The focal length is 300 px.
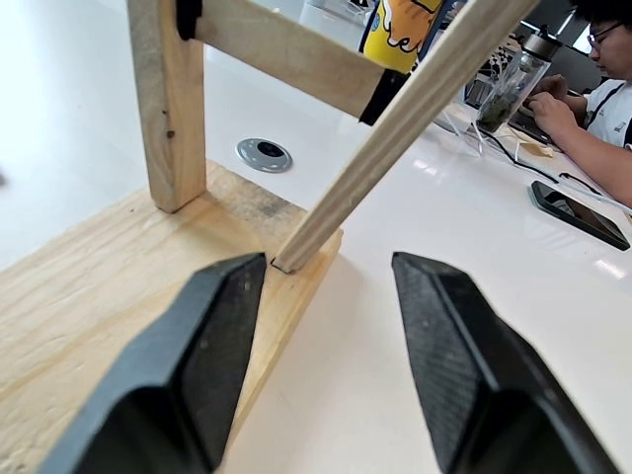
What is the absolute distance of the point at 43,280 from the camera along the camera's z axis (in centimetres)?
14.3

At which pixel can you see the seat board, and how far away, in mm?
(89,287), 148 mm

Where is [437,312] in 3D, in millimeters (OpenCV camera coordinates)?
(27, 14, 69)

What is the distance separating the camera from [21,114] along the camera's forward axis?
24.8cm

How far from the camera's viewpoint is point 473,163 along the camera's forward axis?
513 millimetres

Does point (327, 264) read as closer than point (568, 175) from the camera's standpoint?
Yes

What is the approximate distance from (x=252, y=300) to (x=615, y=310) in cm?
43.7

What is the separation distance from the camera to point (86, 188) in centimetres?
21.9

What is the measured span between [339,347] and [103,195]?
0.202 metres

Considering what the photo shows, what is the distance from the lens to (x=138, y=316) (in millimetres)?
146

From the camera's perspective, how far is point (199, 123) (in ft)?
0.609

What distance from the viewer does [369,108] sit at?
0.142m

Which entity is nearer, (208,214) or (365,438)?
(365,438)

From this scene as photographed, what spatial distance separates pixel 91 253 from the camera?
0.160 m

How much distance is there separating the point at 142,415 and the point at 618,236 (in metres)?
0.660

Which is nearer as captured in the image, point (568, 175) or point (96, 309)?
point (96, 309)

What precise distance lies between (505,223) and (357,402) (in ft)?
1.105

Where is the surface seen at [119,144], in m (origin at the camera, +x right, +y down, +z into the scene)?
(-0.175, -0.093, 0.261)
